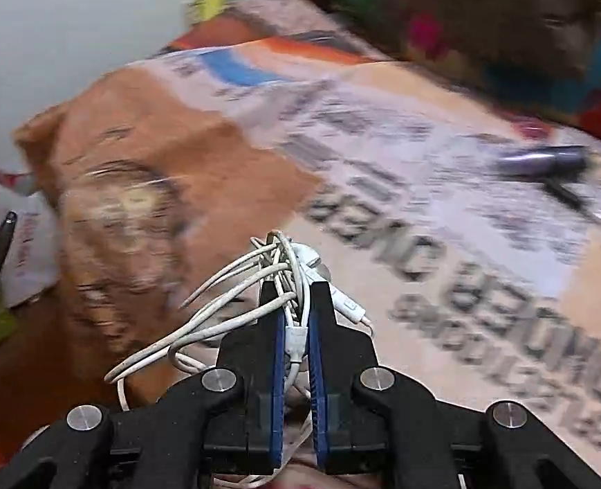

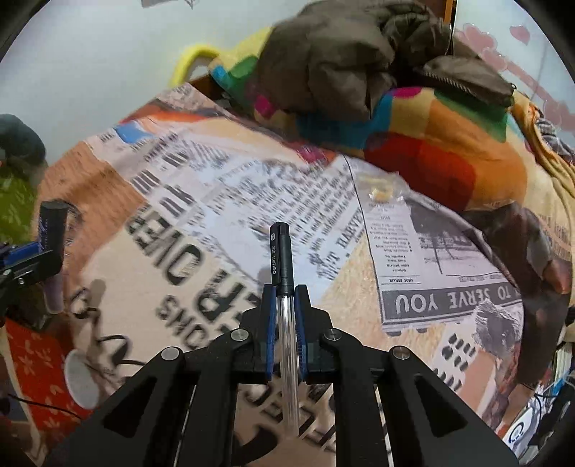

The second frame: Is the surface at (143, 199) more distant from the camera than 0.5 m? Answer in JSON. {"result": false}
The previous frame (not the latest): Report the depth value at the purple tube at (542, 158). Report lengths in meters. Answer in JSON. {"result_m": 0.314}
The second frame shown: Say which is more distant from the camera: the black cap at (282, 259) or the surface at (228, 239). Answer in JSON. {"result": "surface at (228, 239)"}
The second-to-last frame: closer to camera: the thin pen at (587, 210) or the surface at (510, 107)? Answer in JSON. {"result": "thin pen at (587, 210)"}
